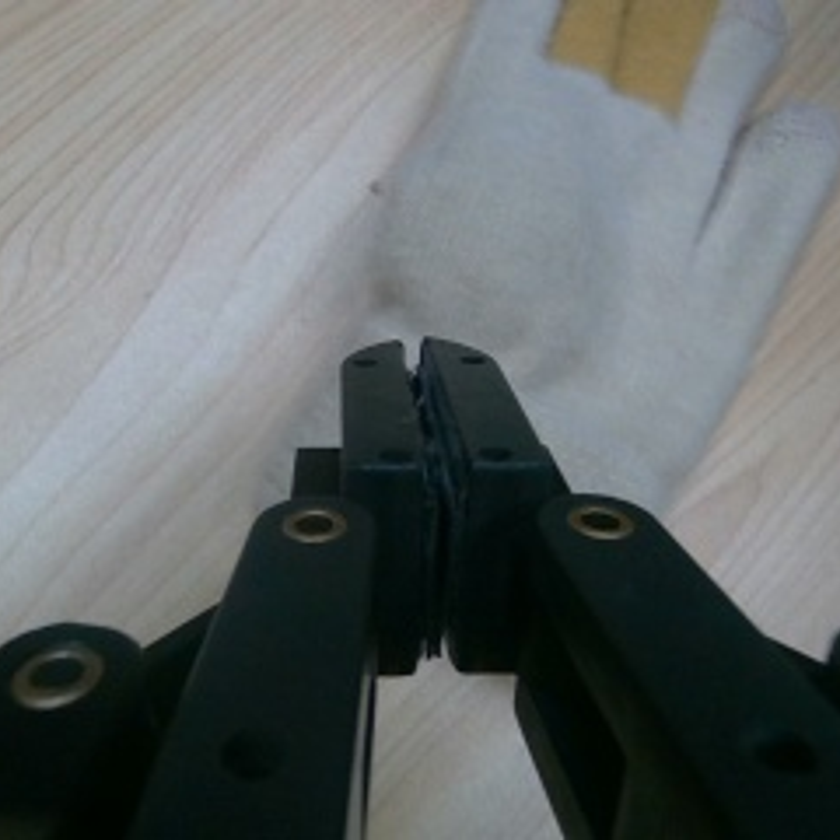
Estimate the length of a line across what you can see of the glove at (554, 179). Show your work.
True size: about 9.7 cm
Edge pixels: (432, 115), (776, 297)
Size in pixels = sqrt((776 - 432)^2 + (297 - 115)^2) = 389 px
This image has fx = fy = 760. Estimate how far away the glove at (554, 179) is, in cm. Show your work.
Distance = focal length * true size / size in pixels = 760 * 9.7 / 389 = 19.0 cm
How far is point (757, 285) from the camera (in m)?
0.189
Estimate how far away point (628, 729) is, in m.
0.057
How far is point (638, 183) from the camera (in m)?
0.187
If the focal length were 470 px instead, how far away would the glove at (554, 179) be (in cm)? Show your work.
Distance = focal length * true size / size in pixels = 470 * 9.7 / 389 = 11.7 cm
